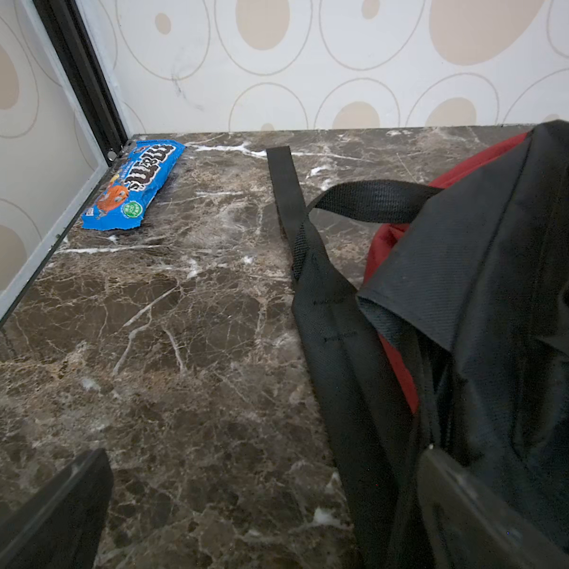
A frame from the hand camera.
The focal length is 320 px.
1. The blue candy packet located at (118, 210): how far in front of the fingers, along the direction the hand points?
21.6 cm
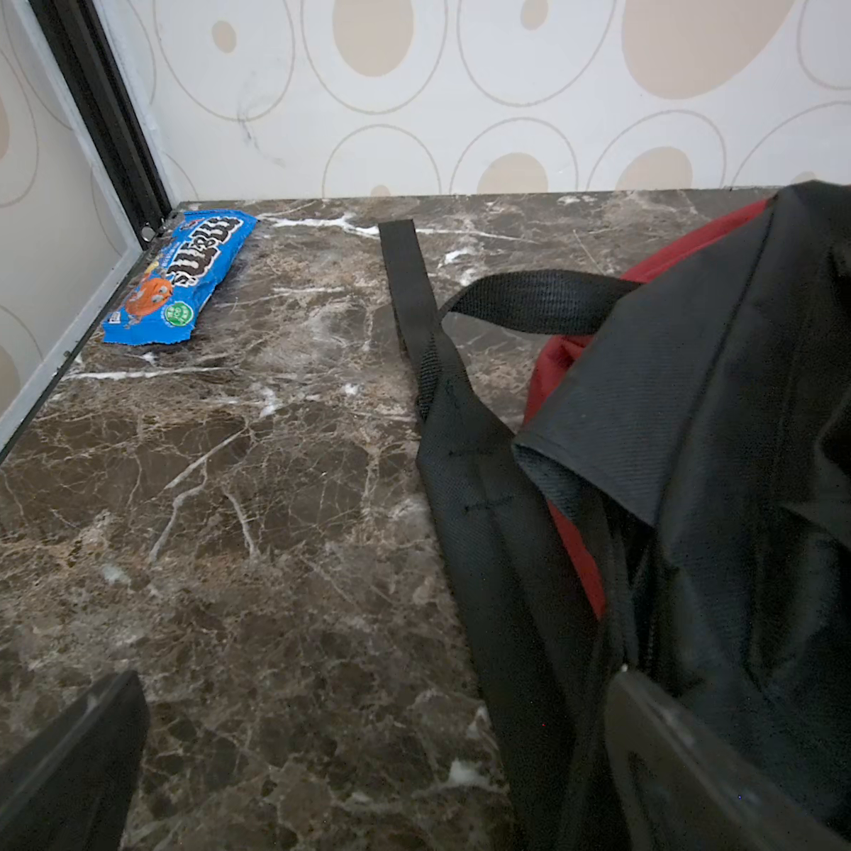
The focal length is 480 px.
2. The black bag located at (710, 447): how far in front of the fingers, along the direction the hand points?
5.9 cm
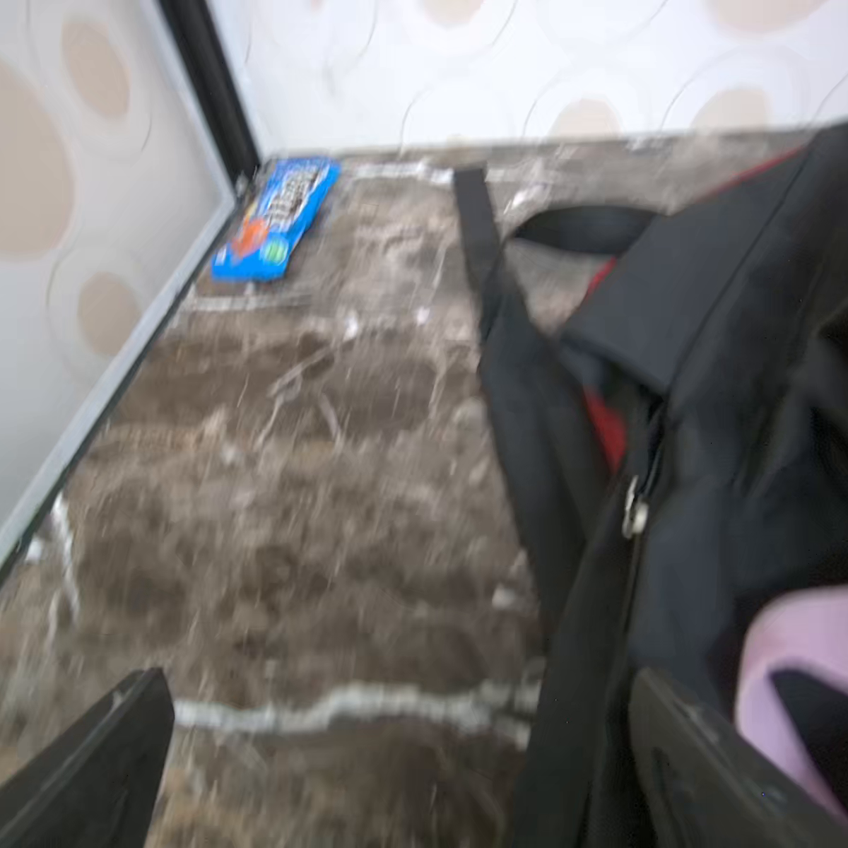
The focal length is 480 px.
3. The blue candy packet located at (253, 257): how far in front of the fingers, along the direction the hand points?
27.8 cm
